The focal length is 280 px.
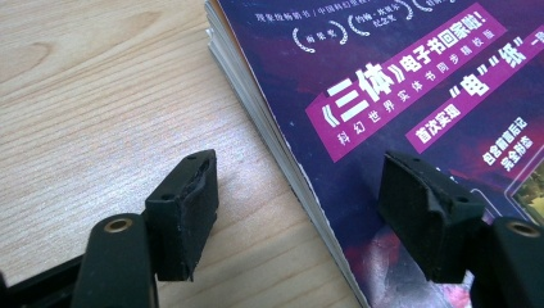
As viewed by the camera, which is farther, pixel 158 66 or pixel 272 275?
pixel 158 66

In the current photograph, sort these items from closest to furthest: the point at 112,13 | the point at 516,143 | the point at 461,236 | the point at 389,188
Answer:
the point at 461,236, the point at 389,188, the point at 516,143, the point at 112,13

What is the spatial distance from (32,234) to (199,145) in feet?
0.21

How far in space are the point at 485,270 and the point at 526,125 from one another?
0.284ft

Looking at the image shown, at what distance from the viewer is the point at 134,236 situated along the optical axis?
0.06 m

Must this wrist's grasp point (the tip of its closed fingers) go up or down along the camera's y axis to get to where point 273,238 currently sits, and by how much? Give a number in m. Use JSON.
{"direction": "down", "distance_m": 0.025}

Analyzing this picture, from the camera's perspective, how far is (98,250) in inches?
2.13

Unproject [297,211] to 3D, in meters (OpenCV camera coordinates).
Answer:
(0.010, 0.022, 0.107)

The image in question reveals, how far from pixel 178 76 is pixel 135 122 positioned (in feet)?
0.09

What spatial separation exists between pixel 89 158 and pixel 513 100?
0.18m

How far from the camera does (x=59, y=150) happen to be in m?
0.11

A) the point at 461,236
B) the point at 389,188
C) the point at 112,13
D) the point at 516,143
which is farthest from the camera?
the point at 112,13

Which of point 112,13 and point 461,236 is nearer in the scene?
point 461,236

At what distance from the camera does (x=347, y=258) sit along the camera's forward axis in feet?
0.32

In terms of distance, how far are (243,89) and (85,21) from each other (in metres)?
0.09

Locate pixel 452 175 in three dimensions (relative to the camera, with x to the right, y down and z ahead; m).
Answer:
(0.065, 0.008, 0.099)

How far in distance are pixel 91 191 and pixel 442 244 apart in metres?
0.11

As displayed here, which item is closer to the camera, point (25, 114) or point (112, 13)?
point (25, 114)

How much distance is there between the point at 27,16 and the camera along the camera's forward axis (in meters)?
0.13

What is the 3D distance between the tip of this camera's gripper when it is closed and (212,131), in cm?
3.9

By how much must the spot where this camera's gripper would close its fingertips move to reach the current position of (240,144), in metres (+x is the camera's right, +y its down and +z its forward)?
(-0.023, -0.011, 0.003)

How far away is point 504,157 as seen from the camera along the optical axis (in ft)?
0.36

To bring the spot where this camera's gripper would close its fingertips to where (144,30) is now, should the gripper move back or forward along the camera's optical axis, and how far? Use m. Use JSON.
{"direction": "forward", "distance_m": 0.021}

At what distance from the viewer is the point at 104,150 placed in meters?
0.11

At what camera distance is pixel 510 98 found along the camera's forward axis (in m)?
0.12

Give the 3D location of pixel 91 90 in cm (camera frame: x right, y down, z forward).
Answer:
(-7.7, -2.7, 11.9)

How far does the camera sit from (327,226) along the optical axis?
0.330 feet
